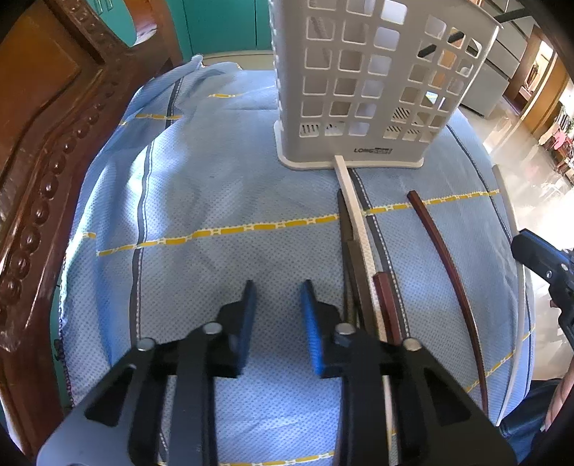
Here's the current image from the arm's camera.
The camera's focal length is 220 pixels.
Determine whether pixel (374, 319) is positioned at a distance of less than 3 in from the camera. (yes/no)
no

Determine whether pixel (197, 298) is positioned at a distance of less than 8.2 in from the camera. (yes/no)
yes

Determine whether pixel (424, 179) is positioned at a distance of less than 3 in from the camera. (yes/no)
no

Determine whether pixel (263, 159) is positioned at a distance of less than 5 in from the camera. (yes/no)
no

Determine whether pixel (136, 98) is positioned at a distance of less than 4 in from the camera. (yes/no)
no

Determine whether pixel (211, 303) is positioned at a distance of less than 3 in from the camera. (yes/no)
no

